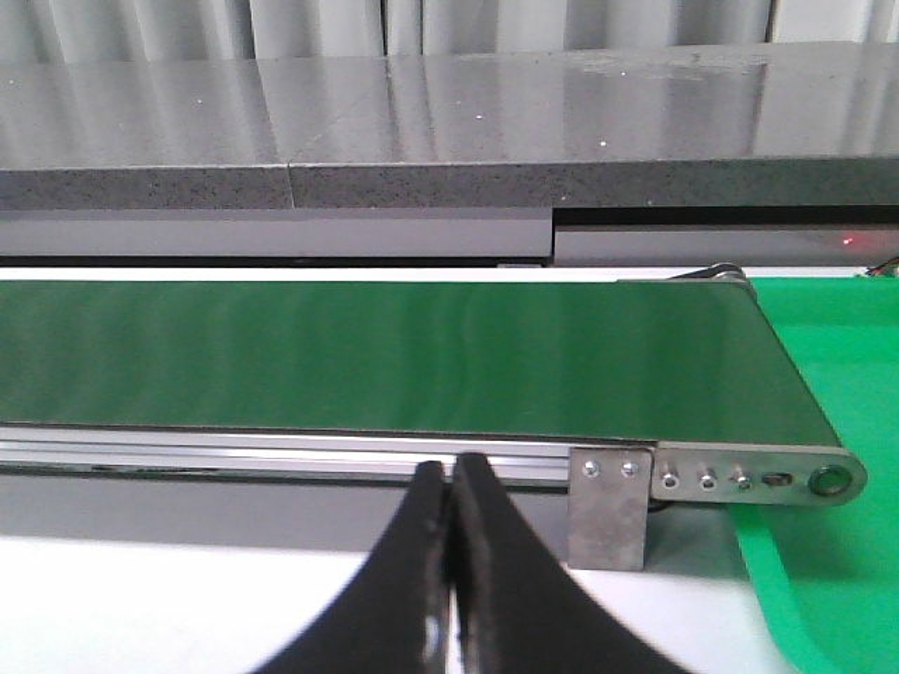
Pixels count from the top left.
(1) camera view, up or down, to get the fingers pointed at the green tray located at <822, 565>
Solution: down
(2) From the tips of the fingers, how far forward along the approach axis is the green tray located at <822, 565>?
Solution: 15.6 cm
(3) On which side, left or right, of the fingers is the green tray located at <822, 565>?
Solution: right
